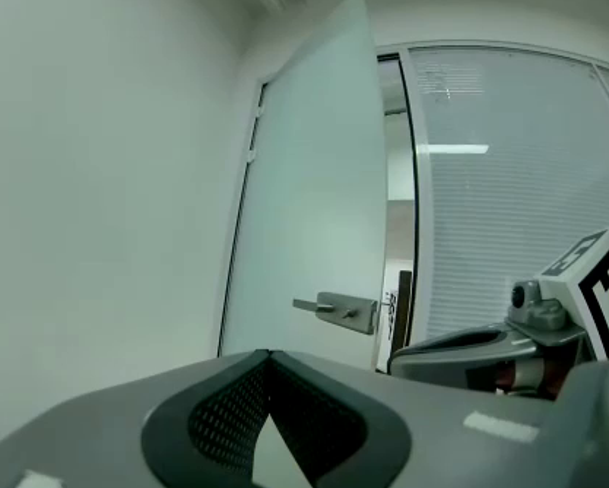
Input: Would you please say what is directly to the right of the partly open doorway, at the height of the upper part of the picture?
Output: A window with horizontal blinds
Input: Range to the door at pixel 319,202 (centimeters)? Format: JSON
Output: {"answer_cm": 99.6}
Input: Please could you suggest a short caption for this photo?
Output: Gripper's view of an office corner
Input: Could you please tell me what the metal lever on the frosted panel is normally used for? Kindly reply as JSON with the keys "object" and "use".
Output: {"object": "door handle", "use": "opening and closing the door"}
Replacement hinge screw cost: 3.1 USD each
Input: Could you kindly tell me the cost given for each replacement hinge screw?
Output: 3.1 USD
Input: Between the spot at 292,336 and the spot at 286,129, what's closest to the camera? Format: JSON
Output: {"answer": "spot at 292,336"}
